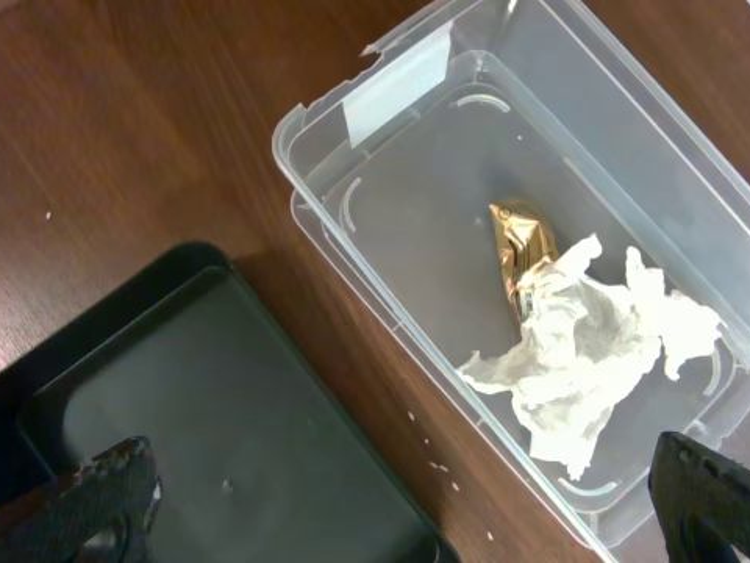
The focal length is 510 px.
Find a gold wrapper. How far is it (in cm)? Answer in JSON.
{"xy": [524, 235], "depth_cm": 33.3}
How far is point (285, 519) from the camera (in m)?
0.328
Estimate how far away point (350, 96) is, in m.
0.279
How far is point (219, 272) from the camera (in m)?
0.342
